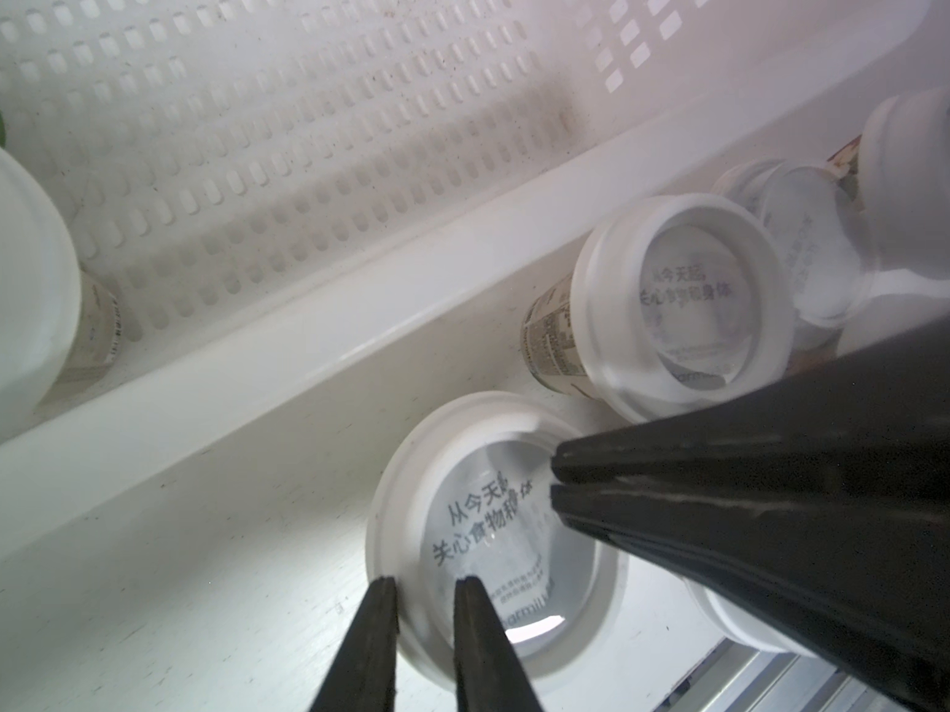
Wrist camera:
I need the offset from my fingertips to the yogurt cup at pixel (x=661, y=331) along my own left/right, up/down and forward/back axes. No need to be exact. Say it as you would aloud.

right: seven centimetres, then up: four centimetres, then forward: six centimetres

